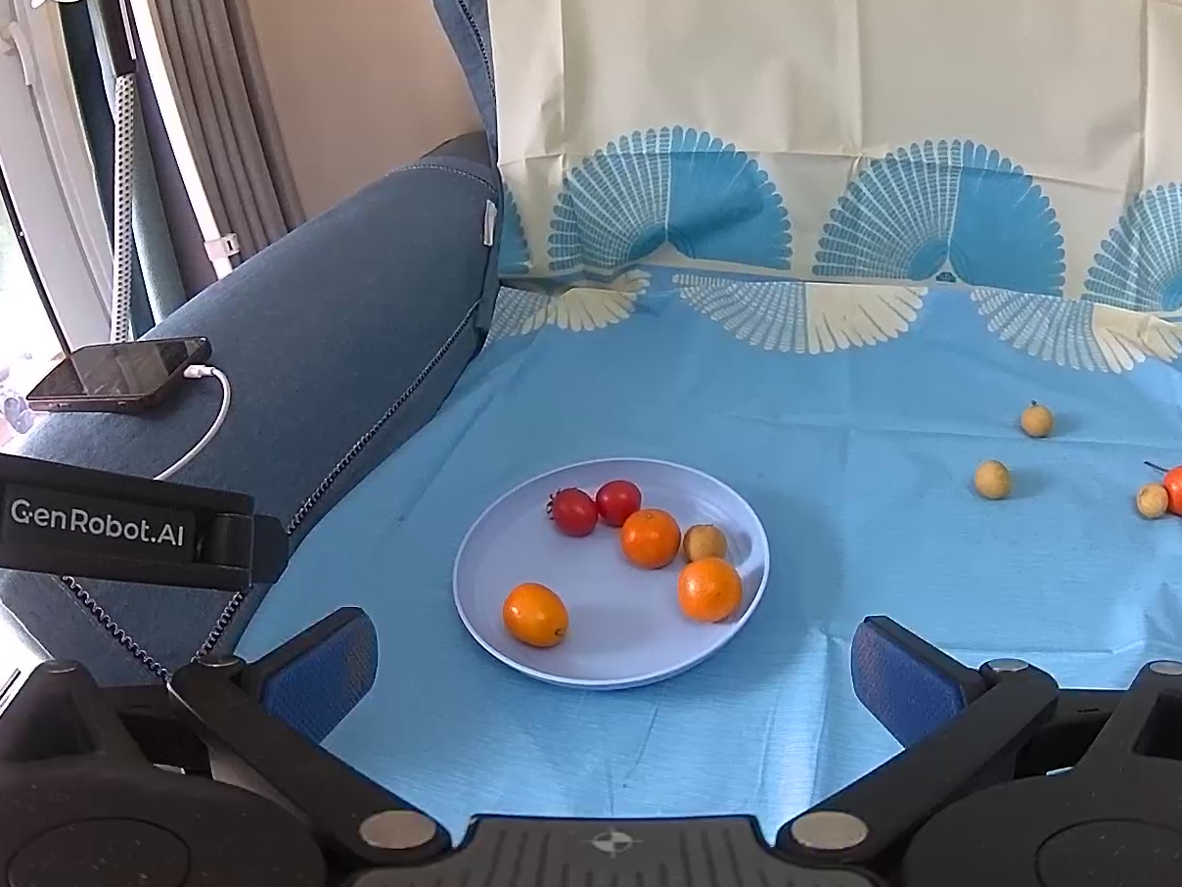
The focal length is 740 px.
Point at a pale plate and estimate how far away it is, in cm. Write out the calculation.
Position in the image: (631, 635)
Edge pixels: (453, 574), (767, 574)
Apparent span = 767 - 453 = 314 px
Real span ~ 19.5 cm
Distance from the camera = focal length * real span / apparent span = 740 * 19.5 / 314 = 46.0 cm
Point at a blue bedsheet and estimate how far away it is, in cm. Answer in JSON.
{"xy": [854, 449], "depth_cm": 54.1}
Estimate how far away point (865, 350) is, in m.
0.65
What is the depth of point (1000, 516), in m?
0.46
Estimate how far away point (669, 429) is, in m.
0.59
